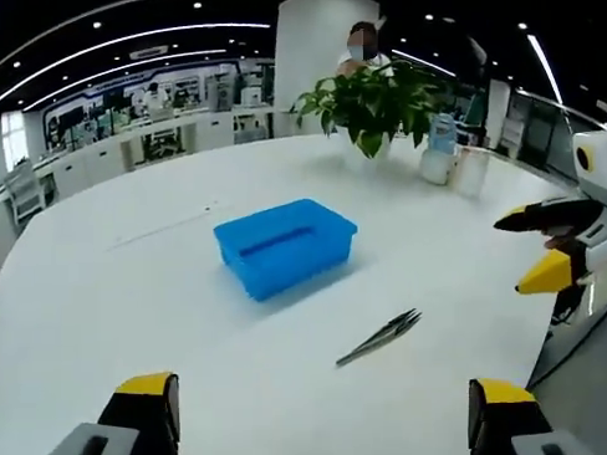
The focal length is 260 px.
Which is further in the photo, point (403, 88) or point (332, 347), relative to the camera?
point (403, 88)

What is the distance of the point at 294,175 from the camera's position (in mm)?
690

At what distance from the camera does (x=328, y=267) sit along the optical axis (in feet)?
1.182

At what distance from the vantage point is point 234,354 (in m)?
0.239

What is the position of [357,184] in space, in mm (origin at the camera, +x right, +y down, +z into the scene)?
(134, -109, 641)

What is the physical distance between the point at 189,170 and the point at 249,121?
3.015 metres

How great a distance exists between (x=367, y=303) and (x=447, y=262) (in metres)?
0.170

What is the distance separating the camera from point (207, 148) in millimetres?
2471

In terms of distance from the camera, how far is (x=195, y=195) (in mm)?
590

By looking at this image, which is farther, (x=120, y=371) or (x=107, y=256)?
(x=107, y=256)

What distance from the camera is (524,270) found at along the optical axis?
34.6 centimetres

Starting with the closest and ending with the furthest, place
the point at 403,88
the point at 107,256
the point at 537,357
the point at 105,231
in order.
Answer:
the point at 537,357, the point at 107,256, the point at 105,231, the point at 403,88

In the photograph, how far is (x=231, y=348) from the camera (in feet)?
0.808

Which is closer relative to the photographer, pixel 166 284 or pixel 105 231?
pixel 166 284

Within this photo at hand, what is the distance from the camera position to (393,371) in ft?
0.717

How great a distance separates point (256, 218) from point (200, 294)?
5.43 inches

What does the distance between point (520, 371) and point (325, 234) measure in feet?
1.145

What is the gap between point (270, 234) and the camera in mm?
410

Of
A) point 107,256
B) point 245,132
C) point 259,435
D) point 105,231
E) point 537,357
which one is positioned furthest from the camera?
point 245,132

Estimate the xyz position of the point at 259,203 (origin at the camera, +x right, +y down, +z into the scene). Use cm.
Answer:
(-9.3, -5.1, 54.5)

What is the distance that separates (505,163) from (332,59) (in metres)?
2.196

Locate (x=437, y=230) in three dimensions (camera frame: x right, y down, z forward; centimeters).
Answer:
(25.5, 0.2, 45.7)

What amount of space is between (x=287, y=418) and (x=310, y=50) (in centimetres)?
339.8
